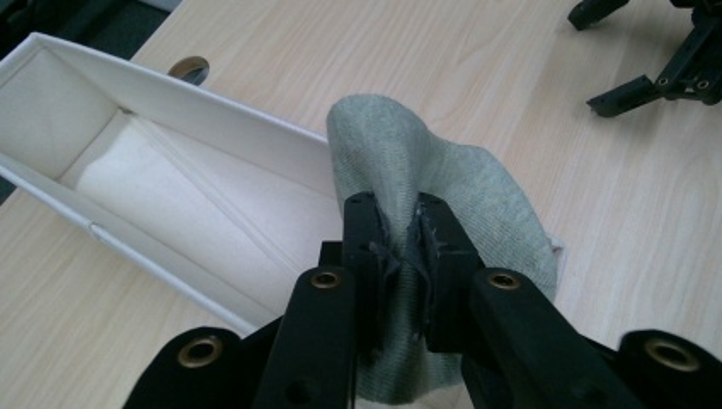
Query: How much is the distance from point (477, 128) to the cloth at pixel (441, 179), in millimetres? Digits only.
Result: 190
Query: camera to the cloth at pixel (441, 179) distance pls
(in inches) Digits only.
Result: 5.5
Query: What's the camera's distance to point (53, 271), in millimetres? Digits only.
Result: 318
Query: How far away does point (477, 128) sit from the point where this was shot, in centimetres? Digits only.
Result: 30.9
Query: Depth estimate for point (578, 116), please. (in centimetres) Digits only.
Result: 29.9
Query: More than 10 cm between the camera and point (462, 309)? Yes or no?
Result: no
